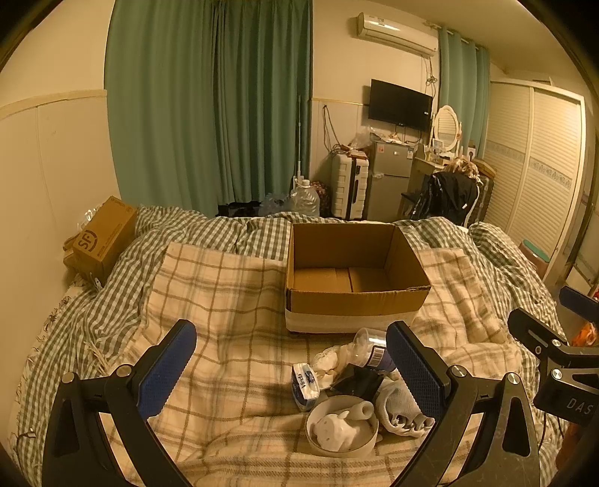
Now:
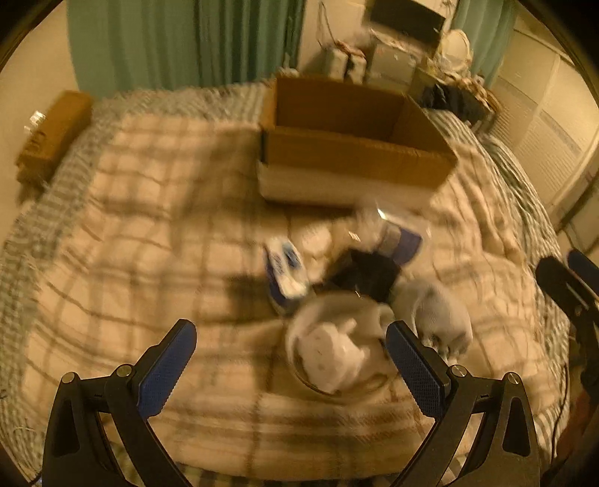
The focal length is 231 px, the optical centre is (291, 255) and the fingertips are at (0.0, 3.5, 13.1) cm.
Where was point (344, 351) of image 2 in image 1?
[341, 429]
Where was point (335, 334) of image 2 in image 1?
[336, 419]
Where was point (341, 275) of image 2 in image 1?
[343, 383]
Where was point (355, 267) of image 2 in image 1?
[352, 377]
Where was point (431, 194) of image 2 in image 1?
[412, 314]
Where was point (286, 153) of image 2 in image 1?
[304, 303]
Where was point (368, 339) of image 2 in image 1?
[357, 421]
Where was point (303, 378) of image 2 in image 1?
[317, 445]
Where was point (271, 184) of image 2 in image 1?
[295, 324]
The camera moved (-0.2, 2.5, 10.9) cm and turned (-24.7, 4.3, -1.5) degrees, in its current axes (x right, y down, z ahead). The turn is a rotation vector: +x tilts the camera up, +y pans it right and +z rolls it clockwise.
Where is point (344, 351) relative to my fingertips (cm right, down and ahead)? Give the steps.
Match in image 1: (341, 429)
Lens distortion: too large to triangulate
Estimated depth ≈ 13.4 cm
Right of the camera ≈ 3.3 cm
Down from the camera ≈ 6.1 cm
From the fingertips = (right, down, depth) - fingertips = (3.3, 6.1, 13.4) - (0.0, 3.5, 13.1) = (3.3, 2.6, 0.3) cm
If I closed now, would that point be between the fingertips? no
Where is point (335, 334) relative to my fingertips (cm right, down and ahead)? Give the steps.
Match in image 1: (336, 419)
Lens distortion: too large to triangulate
Estimated depth ≈ 13.8 cm
Right of the camera ≈ 2.8 cm
Down from the camera ≈ 5.0 cm
From the fingertips = (right, down, depth) - fingertips = (2.8, 5.0, 13.8) - (0.0, 3.5, 13.1) = (2.8, 1.5, 0.7) cm
If I closed now, would that point be between the fingertips? maybe
